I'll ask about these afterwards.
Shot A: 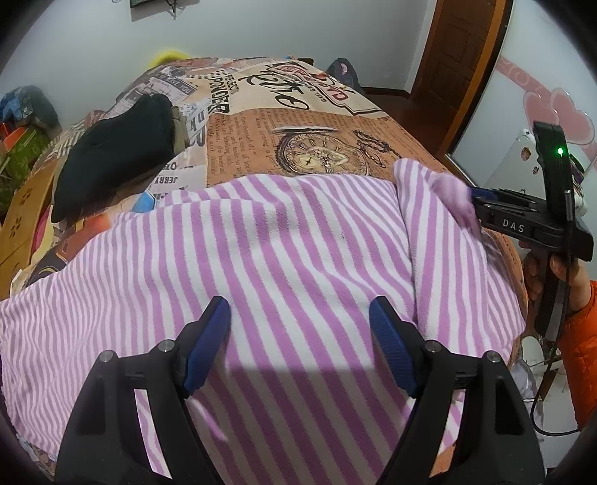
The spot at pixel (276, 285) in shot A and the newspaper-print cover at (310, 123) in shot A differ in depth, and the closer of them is the spot at pixel (276, 285) in shot A.
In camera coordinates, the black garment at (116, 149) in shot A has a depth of 24.9 centimetres.
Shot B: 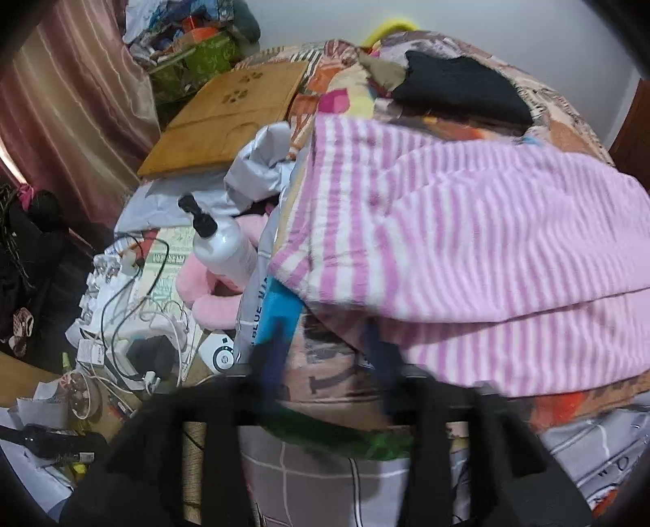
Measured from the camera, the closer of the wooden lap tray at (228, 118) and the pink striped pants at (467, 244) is the pink striped pants.
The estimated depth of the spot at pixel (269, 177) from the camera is 35.8 centimetres.
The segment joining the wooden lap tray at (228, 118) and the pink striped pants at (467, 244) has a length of 53.4 centimetres.
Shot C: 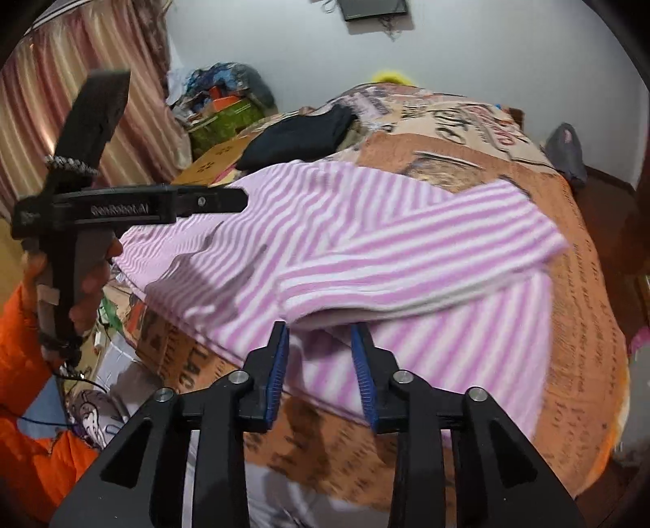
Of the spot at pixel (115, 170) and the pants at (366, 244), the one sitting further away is the spot at pixel (115, 170).
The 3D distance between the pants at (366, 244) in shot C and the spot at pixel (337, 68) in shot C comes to 173.4 centimetres.
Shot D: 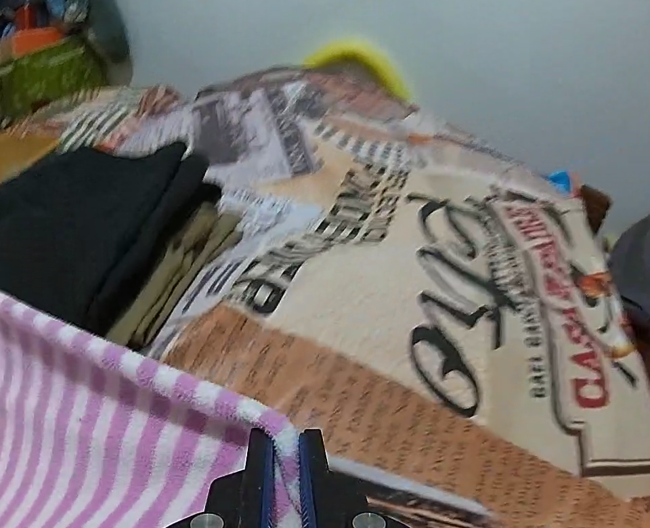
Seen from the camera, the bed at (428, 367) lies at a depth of 25.9 centimetres.
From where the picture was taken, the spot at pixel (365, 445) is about 21.9 centimetres away.
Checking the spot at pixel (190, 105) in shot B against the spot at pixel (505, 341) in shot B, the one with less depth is the spot at pixel (505, 341) in shot B.
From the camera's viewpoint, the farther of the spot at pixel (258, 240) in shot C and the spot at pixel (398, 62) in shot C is the spot at pixel (398, 62) in shot C.
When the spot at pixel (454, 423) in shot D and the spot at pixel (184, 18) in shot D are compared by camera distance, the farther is the spot at pixel (184, 18) in shot D.
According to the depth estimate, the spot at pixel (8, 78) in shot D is 107.0 centimetres from the camera.
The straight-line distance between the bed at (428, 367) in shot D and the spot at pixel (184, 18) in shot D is 156.2 centimetres.
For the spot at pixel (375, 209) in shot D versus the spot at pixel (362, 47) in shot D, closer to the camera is the spot at pixel (375, 209) in shot D.
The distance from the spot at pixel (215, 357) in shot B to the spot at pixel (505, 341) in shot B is 36.0 centimetres.
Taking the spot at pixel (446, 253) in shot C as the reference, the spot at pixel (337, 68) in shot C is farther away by 113.7 centimetres.
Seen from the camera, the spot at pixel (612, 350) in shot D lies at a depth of 30.8 centimetres.
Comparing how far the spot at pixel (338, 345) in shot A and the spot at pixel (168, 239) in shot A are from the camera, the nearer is the spot at pixel (338, 345) in shot A.
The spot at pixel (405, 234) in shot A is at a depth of 16.5 centimetres.
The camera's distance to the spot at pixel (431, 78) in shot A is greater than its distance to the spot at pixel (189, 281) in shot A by 137.4 centimetres.
